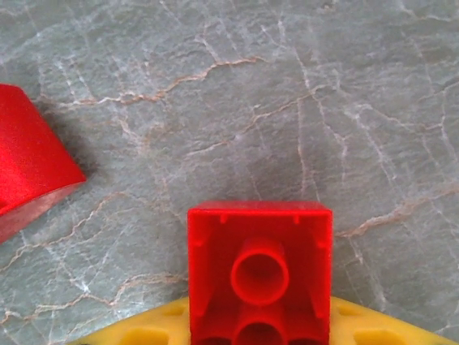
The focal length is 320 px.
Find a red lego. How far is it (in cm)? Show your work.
Position in the image: (271, 328)
Opposite edges: (190, 295), (329, 295)
Apparent span = 329 - 190 = 139 px
True span ≈ 3.0 cm
Depth = focal length × true span / apparent span = 320 × 3.0 / 139 = 6.9 cm
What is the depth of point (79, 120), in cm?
9.2
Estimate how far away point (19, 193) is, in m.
0.076
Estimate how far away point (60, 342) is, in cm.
9.8
